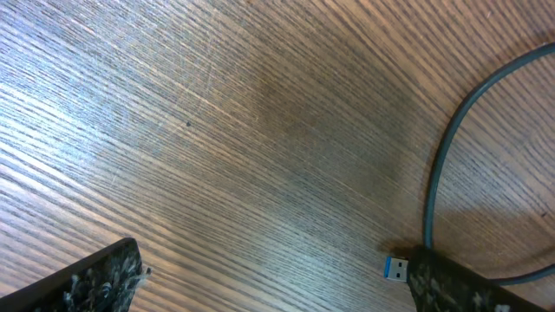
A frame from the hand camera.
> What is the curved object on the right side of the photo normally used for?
It is a cable, normally used to connect electronic devices so that they can carry power or data.
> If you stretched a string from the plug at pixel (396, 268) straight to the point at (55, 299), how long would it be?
Approximately 16.3 cm
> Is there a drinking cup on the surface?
No, there is no drinking cup on the surface.
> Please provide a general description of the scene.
A brown surface with a streaked wood grain fills most of the view, with pale reflected light towards the left. A dark cable curves in from the right side and ends in a connector near the bottom. Dark gripper fingers are visible at the lower left and lower right.
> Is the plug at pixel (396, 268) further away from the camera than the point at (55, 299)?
Yes
